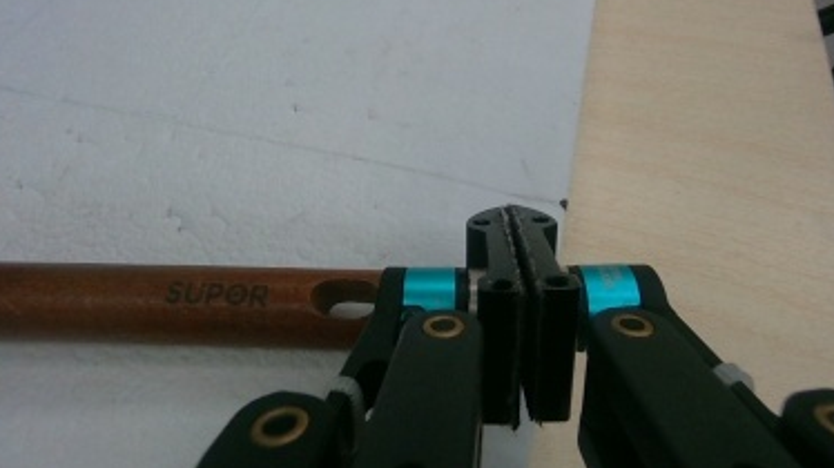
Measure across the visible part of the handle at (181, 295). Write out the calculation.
Physical span ~ 1.7 cm
Endpoints: (180, 339), (182, 266)
Span in the image = sqrt((182 - 180)**2 + (339 - 266)**2) = 73 px
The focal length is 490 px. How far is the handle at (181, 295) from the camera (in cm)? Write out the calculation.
Depth = focal length * physical span / span in the image = 490 * 1.7 / 73 = 11.4 cm
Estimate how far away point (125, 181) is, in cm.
13.9
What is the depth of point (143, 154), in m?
0.144
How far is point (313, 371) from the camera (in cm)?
9.9
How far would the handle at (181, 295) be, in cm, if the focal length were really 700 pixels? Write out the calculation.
Depth = focal length * physical span / span in the image = 700 * 1.7 / 73 = 16.3 cm
